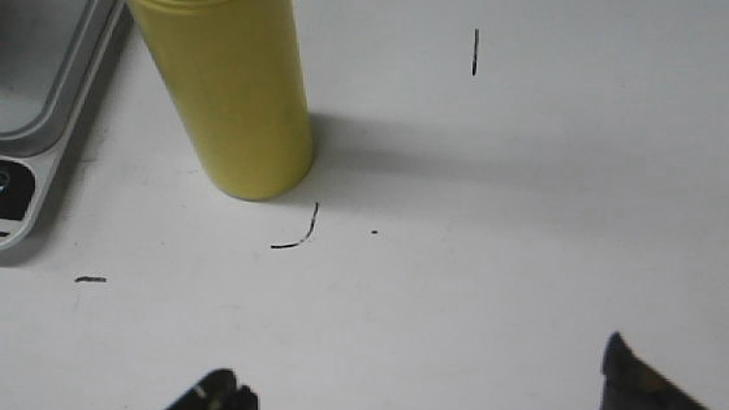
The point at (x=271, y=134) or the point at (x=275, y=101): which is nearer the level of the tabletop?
point at (x=271, y=134)

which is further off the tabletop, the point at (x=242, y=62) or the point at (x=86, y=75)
point at (x=242, y=62)

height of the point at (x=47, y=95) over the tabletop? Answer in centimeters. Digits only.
3.9

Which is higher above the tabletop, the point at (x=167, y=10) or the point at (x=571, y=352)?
point at (x=167, y=10)

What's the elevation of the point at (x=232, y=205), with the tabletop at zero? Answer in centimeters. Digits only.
0.0

